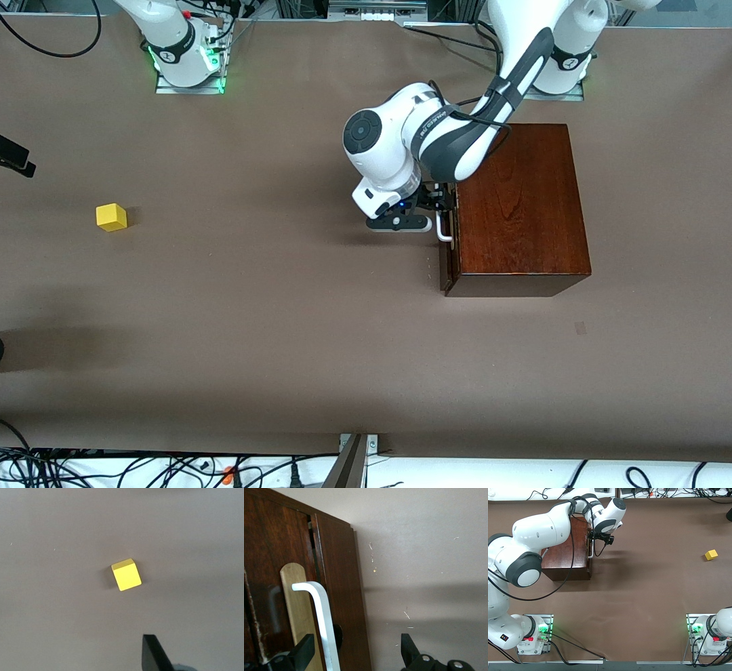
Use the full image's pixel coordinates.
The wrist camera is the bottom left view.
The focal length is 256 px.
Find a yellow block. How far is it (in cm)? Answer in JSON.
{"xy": [127, 575], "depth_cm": 54.5}
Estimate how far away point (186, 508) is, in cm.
56.1
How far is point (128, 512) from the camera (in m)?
0.564
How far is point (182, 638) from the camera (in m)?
0.615
